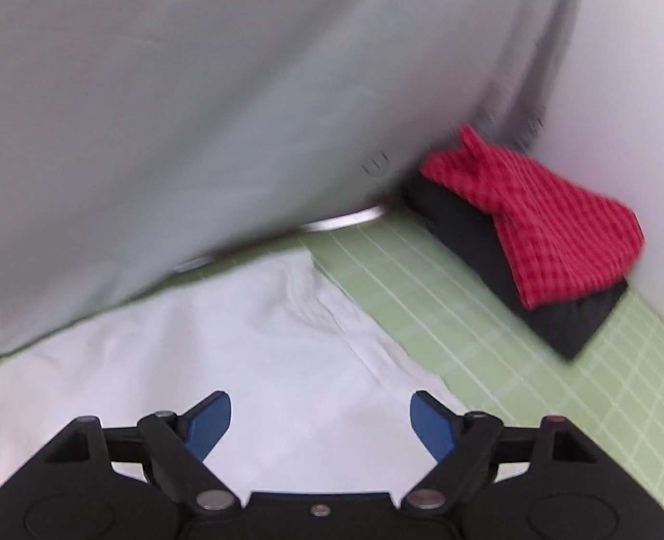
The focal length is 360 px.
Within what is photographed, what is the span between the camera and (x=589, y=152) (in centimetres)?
40.3

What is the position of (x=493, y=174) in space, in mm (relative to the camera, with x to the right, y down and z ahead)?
(154, -94, 314)

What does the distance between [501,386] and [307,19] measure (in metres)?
0.322

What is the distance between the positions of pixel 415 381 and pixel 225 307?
165 mm

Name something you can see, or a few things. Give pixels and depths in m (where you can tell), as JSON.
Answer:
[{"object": "white wall", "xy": [643, 93]}, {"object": "folded black garment", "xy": [566, 320], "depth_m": 0.276}, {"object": "red checked cloth", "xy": [552, 223]}, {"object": "green gridded mat", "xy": [485, 320], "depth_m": 0.318}]

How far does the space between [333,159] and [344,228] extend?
0.372ft

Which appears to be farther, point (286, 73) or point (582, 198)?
point (582, 198)

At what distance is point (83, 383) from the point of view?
22.6cm

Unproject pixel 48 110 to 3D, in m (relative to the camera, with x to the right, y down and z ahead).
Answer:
(-0.183, -0.112, 0.164)

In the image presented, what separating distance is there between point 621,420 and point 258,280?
14.17 inches

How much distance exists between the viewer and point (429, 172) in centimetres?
35.9

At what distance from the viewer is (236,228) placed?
30.3cm

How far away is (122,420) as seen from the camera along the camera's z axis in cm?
20.8

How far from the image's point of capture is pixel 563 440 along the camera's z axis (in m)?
0.070

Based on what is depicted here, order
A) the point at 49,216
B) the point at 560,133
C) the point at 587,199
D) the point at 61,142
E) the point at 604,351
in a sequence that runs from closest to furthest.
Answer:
the point at 61,142
the point at 49,216
the point at 604,351
the point at 587,199
the point at 560,133

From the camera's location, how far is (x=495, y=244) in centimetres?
33.0

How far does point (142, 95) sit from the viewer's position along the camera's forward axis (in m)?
0.200

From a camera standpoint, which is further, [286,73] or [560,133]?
[560,133]
